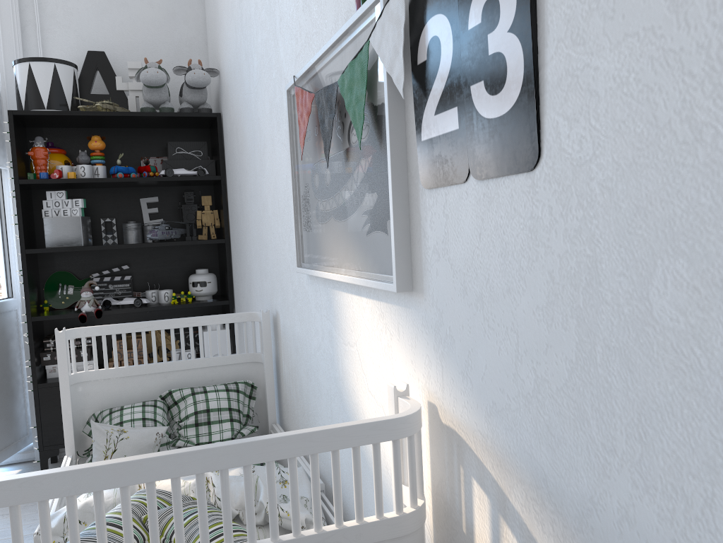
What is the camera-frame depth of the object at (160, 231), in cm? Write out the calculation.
Edge pixels: (125, 232), (196, 229)
True size across the view ≈ 35.3 cm
Size in pixels = √((196 - 125)² + (232 - 229)²) = 71 px
Focal length ≈ 630 px
Depth = focal length × true size / size in pixels = 630 × 35.3 / 71 = 313.2 cm
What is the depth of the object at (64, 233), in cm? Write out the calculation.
Edge pixels: (44, 232), (91, 230)
True size across the view ≈ 21.9 cm
Size in pixels = √((91 - 44)² + (232 - 230)²) = 47 px
Depth = focal length × true size / size in pixels = 630 × 21.9 / 47 = 293.6 cm
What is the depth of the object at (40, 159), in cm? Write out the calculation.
Edge pixels: (35, 137), (47, 172)
True size across the view ≈ 17.0 cm
Size in pixels = √((47 - 35)² + (172 - 137)²) = 37 px
Depth = focal length × true size / size in pixels = 630 × 17.0 / 37 = 289.5 cm
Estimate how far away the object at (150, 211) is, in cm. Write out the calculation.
Edge pixels: (149, 197), (153, 224)
True size across the view ≈ 14.0 cm
Size in pixels = √((153 - 149)² + (224 - 197)²) = 27 px
Depth = focal length × true size / size in pixels = 630 × 14.0 / 27 = 326.7 cm
